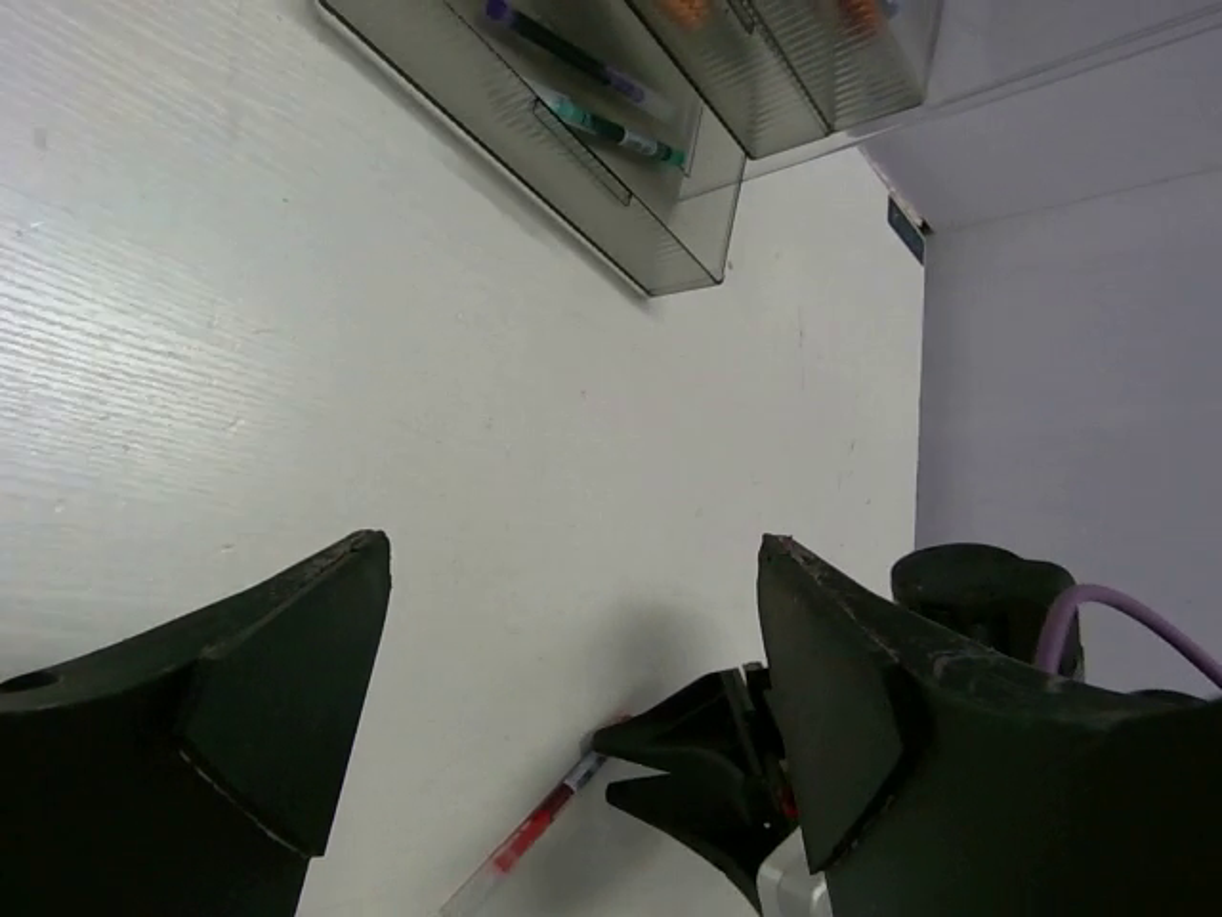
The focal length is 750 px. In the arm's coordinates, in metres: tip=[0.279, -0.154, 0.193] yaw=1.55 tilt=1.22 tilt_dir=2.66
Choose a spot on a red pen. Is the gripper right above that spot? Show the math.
Red pen: at (533, 831)
Where the gripper would land: (196, 548)
Error right in the picture: about 0.164 m
Error up in the picture: about -0.140 m
Picture right, in the arm's axes = (cos(yaw), sin(yaw)) = (cos(1.55), sin(1.55)) = (0.021, 1.000)
Picture up, in the arm's axes = (-sin(yaw), cos(yaw)) = (-1.000, 0.021)
Move = error right * picture right + error up * picture up = 0.164 * (0.021, 1.000) + (-0.140) * (-1.000, 0.021) = (0.143, 0.161) m
Goal = tip + move = (0.279, -0.154) + (0.143, 0.161) = (0.422, 0.007) m
Distance to move = sqrt(0.143^2 + 0.161^2) = 0.215 m
Lined up (within 0.02 m)? 0.215 >= 0.02, so no
